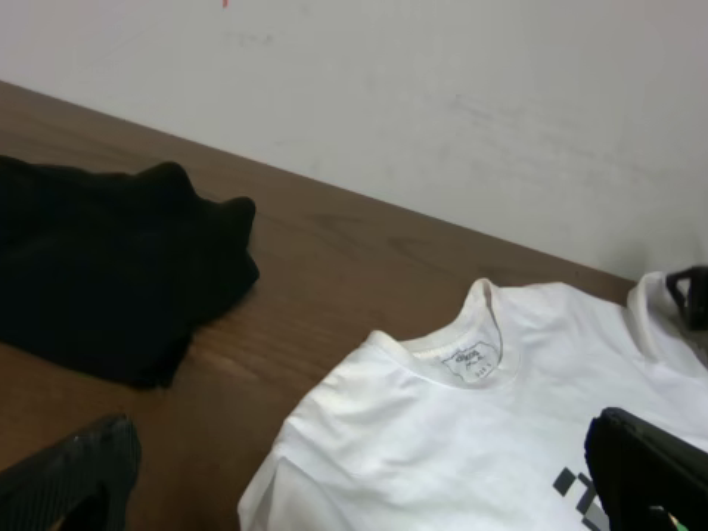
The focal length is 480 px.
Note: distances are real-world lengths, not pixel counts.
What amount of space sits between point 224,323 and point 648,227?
0.551m

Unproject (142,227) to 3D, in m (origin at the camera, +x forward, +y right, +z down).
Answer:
(0.343, -0.150, -0.027)

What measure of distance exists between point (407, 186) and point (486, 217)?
11.1cm

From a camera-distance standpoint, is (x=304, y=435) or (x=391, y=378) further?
(x=391, y=378)

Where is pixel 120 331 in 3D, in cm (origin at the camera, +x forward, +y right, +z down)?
(28.4, -13.8, 3.9)

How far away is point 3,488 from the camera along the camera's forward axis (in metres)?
0.063

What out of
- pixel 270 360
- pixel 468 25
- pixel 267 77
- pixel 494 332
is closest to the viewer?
pixel 270 360

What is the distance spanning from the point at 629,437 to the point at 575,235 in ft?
1.961

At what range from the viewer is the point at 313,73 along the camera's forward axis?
21.41 inches

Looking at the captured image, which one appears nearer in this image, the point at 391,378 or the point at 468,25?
the point at 391,378

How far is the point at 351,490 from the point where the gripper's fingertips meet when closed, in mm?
192

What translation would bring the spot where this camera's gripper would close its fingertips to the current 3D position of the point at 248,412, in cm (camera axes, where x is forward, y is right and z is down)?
(19.6, -6.5, 5.5)

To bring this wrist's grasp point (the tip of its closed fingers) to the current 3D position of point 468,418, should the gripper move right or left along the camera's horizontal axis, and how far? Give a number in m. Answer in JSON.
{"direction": "right", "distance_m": 0.078}

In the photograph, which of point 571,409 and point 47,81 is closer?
point 571,409

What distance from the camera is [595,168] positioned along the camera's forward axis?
576mm

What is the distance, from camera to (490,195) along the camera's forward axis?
603mm

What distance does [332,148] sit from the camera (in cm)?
58.7

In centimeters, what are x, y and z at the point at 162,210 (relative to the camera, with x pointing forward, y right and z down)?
(36.7, -14.5, -4.2)

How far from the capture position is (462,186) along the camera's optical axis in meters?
0.600

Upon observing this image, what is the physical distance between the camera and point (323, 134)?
58.0 cm

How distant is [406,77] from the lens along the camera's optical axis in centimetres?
53.9

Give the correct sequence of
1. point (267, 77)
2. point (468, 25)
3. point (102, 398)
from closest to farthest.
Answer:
point (102, 398)
point (468, 25)
point (267, 77)

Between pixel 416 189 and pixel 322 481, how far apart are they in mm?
419

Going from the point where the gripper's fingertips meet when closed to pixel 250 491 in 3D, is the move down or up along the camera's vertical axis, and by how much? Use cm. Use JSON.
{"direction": "down", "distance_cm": 8.0}

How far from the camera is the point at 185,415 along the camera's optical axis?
27.6cm

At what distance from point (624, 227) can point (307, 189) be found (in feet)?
1.351

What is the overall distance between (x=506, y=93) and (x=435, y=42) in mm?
99
